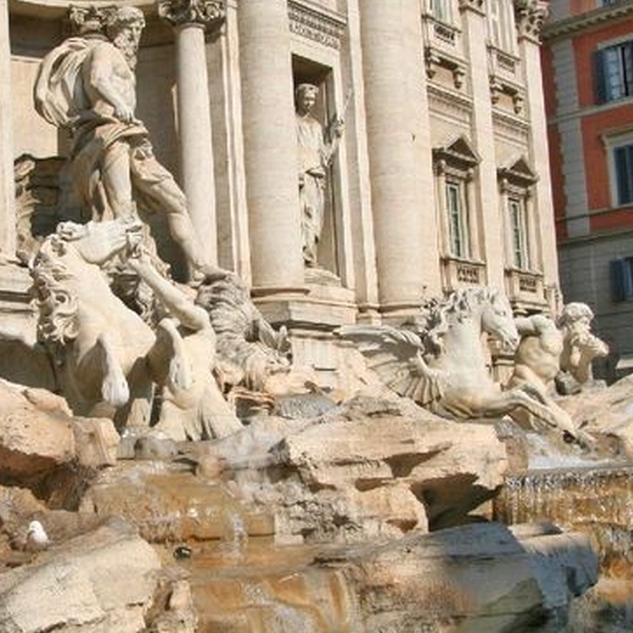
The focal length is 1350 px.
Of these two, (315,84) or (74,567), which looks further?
(315,84)

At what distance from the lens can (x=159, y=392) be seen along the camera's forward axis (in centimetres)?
1082

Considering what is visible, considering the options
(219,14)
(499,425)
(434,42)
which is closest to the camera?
(499,425)

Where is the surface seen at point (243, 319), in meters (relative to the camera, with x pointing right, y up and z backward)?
(-0.80, -0.03, -14.90)

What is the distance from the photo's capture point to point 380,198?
19402 millimetres

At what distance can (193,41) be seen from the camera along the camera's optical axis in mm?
16726

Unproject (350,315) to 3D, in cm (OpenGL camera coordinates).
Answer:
(46, 1, -1841)

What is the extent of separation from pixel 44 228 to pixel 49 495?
8.06 m

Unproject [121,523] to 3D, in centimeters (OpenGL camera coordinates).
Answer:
(-94, -100, -649)

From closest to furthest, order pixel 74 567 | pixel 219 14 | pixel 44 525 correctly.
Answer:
pixel 74 567 → pixel 44 525 → pixel 219 14

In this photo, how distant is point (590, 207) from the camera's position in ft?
104

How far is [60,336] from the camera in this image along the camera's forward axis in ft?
34.2

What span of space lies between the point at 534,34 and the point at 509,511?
674 inches

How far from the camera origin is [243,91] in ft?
55.9

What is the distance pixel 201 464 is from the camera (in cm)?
878

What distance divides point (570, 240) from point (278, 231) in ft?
53.9

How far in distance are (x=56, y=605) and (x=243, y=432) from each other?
13.2ft

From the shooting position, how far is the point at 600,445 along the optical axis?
546 inches

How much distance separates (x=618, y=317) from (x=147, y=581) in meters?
26.4

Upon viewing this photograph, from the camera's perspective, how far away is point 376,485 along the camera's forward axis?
347 inches

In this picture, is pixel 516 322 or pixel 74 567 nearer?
pixel 74 567

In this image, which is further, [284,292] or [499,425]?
[284,292]

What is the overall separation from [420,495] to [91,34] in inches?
358
